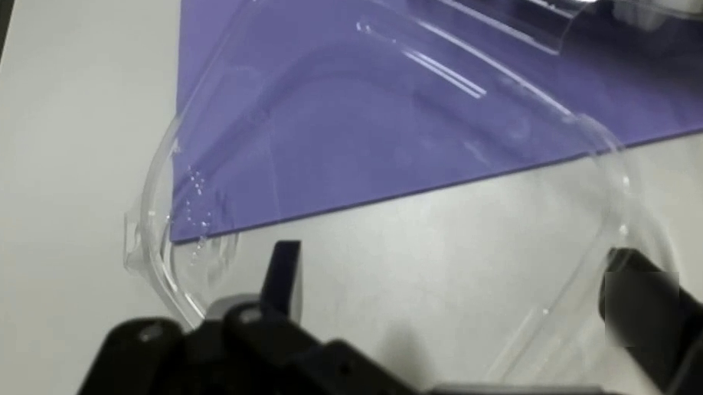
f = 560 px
Question: How much more distant from the viewpoint is point (x=230, y=140) than point (x=687, y=231) (inches)? Leave out the unit.
Answer: 3.1

Question: i need the depth for point (x=138, y=177)
(Unit: inches) Leave out the unit.
Answer: 10.6

Question: Work out which of point (x=471, y=168) and point (x=57, y=246) is closer to the camera.
Answer: point (x=471, y=168)

Question: Depth of point (x=335, y=330) from the viewer (inches)? Leave out the unit.
Answer: 8.1

Question: From where this photo was taken, how far away is point (x=377, y=135) (inches)? Leave out the unit.
Answer: 8.9

